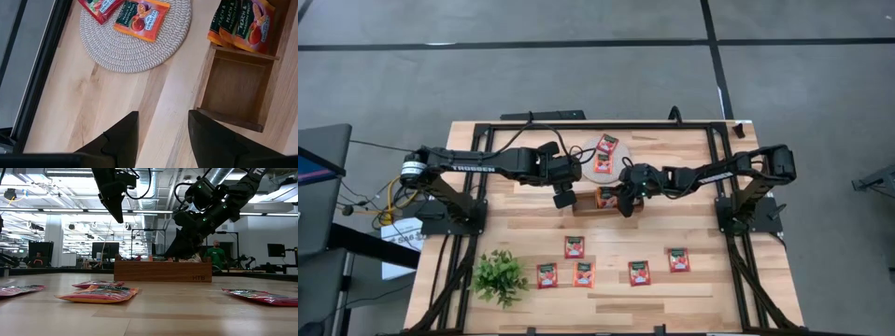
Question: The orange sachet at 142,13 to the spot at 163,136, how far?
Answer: 19.3 cm

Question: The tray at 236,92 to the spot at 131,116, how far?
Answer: 19.5 cm

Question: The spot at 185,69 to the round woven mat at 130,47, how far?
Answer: 9.5 cm

